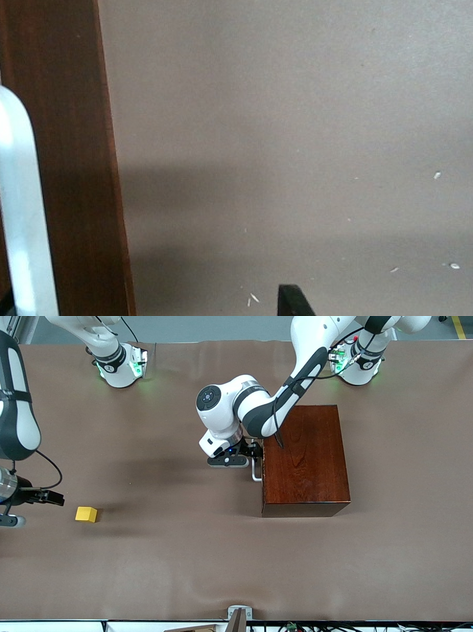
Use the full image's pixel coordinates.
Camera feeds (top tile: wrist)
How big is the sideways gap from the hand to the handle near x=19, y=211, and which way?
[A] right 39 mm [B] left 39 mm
[B]
